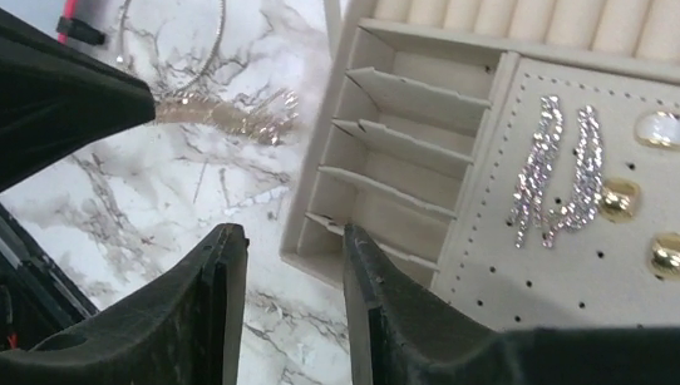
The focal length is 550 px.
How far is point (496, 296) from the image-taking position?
18.3 centimetres

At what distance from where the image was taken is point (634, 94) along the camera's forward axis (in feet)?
0.551

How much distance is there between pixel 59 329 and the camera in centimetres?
43.9

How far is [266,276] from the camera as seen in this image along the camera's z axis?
1.095 ft

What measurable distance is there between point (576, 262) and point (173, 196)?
28.1cm

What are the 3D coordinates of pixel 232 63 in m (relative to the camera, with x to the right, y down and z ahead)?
(-0.071, -0.085, 0.352)

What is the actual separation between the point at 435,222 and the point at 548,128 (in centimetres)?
6.8

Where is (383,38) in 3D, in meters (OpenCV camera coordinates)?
(0.017, -0.062, 0.218)

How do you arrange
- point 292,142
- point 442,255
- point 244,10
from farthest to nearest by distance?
point 244,10 → point 292,142 → point 442,255

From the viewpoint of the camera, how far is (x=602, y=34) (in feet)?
0.587

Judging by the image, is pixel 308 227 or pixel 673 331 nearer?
pixel 673 331

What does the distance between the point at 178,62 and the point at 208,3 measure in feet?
0.154

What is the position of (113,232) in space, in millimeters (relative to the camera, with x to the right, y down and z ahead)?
(-175, 31, 411)

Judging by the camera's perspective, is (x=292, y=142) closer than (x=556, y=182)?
No

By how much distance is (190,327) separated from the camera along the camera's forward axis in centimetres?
9.4

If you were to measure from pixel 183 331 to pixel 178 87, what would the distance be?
1.042 feet

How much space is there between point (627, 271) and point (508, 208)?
0.039 m

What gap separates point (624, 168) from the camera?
6.62 inches

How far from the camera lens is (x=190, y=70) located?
0.373 meters

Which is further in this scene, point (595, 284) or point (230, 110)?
point (230, 110)

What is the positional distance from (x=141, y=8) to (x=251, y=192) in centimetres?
18.2

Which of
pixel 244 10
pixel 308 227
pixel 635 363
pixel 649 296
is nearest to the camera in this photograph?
pixel 635 363

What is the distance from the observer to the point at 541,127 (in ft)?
0.591
